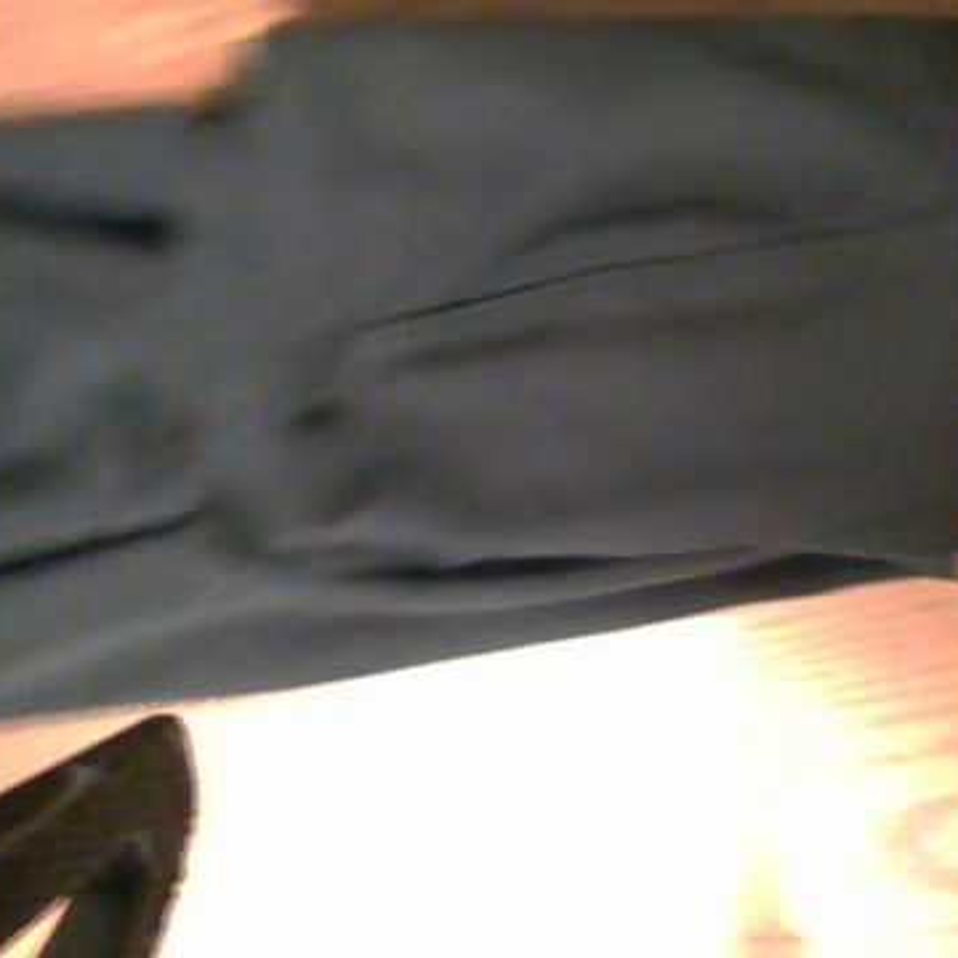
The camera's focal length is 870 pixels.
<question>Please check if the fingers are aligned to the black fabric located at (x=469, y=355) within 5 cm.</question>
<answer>yes</answer>
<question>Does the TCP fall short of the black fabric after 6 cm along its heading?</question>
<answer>yes</answer>
